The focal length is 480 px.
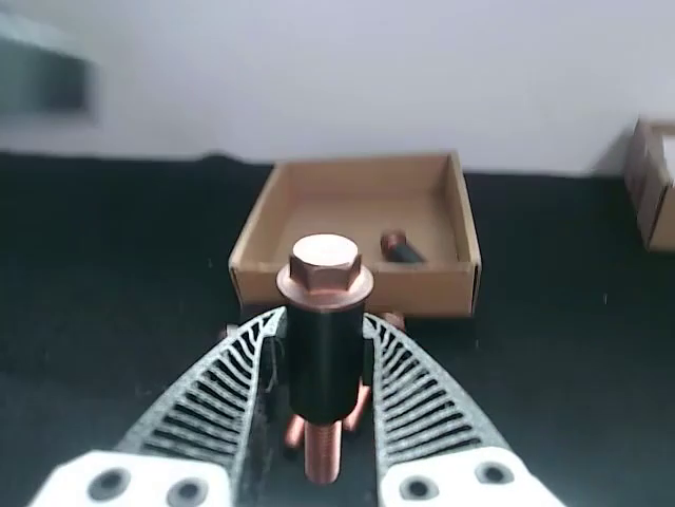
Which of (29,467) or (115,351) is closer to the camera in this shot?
(29,467)

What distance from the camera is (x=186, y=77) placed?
1.567 ft

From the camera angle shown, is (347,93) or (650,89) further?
(347,93)

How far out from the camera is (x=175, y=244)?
1.420 ft

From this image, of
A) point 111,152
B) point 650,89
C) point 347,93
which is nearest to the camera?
point 650,89

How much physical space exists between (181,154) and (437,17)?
11.84 inches

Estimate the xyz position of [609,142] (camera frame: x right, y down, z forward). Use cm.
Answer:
(23.3, -8.9, 40.8)

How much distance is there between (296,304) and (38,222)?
46.4cm

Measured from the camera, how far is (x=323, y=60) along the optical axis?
1.423ft

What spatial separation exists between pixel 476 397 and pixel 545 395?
0.036 metres

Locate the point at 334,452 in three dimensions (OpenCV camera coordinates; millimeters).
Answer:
(0, 59, 138)

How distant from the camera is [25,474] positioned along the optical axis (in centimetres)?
25.2

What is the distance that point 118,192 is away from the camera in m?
0.507

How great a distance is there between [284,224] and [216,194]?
0.110 metres

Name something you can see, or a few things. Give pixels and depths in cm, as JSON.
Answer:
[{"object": "copper bolt", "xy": [326, 266], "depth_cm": 10.9}, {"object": "cardboard box", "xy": [415, 290], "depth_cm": 29.8}, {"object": "black sleeve", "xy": [320, 355], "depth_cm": 11.7}]

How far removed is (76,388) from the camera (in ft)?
1.000

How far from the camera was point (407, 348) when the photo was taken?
111 mm

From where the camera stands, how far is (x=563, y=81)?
39.0 centimetres
